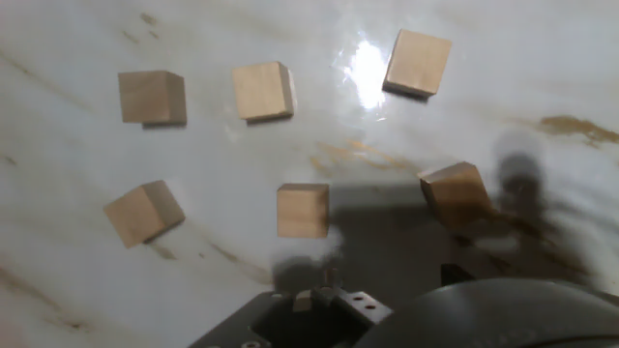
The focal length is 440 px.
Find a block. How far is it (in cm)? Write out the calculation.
Position in the image: (145, 212)
Endpoints: (131, 190), (157, 234)
Size in pixels = √((157 - 131)² + (234 - 190)²) = 51 px
Physical size ≈ 3.1 cm
Distance = focal length · physical size / size in pixels = 440 · 3.1 / 51 = 26.7 cm
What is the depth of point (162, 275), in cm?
30.4
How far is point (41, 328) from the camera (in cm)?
31.5
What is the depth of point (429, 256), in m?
0.29
